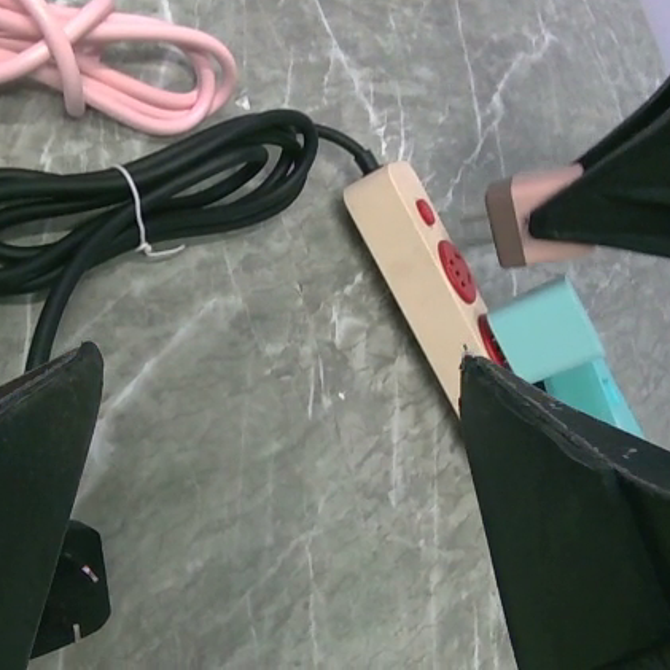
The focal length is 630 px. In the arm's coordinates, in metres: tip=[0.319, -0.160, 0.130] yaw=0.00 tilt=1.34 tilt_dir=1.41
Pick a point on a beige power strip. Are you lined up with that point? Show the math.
Beige power strip: pixel (430, 280)
Going straight down, the gripper lands at: (116, 437)
Gap right in the picture: about 0.135 m
Gap up in the picture: about 0.087 m
Picture right, in the arm's axes = (cos(yaw), sin(yaw)) = (cos(0.00), sin(0.00)) = (1.000, 0.000)
Picture up, in the arm's axes = (-sin(yaw), cos(yaw)) = (0.000, 1.000)
Move = gap right * picture right + gap up * picture up = 0.135 * (1.000, 0.000) + 0.087 * (0.000, 1.000) = (0.135, 0.087) m
New position = tip + move = (0.319, -0.160) + (0.135, 0.087) = (0.454, -0.073) m
Length of the move = sqrt(0.135^2 + 0.087^2) = 0.161 m
Lined up (within 0.02 m)? 0.161 >= 0.02, so no
